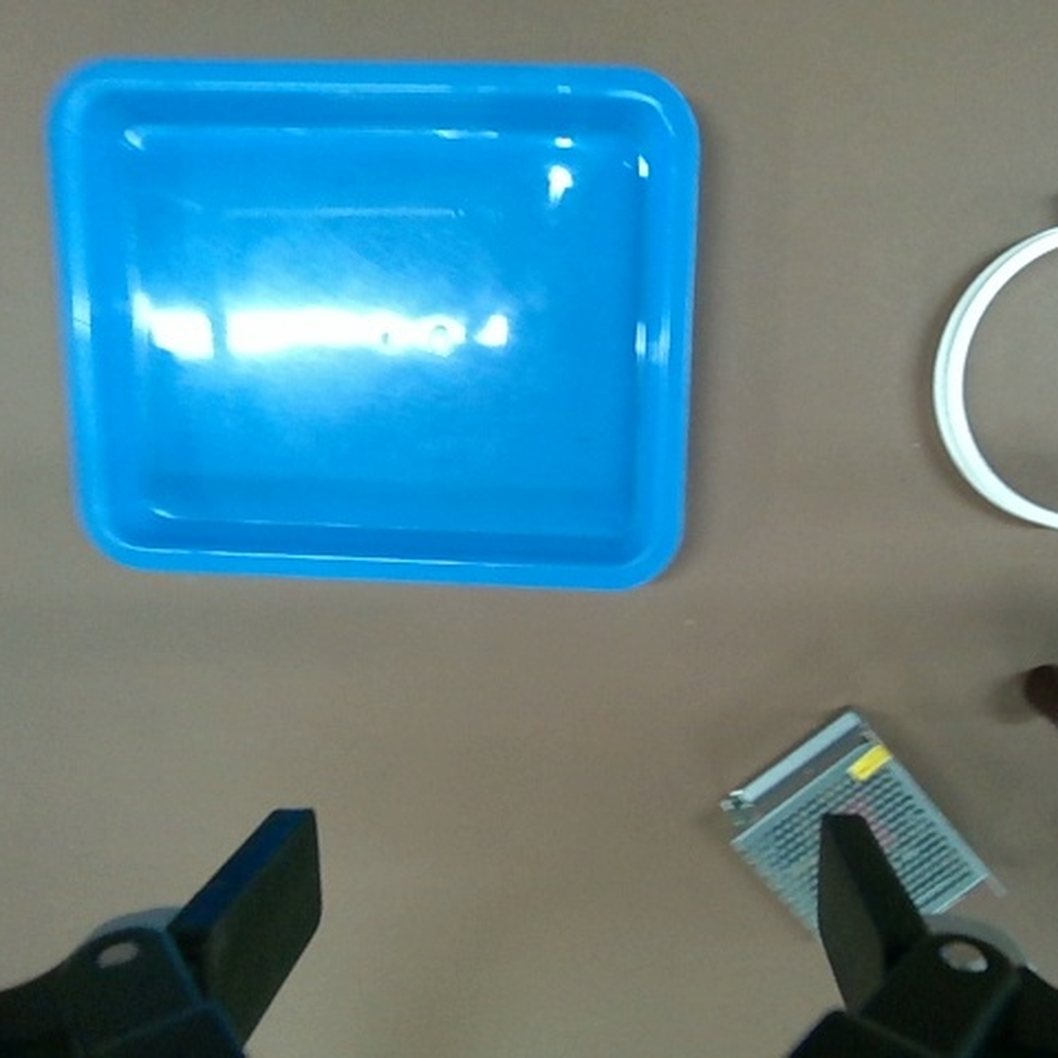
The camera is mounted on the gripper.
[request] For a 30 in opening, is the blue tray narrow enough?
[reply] yes
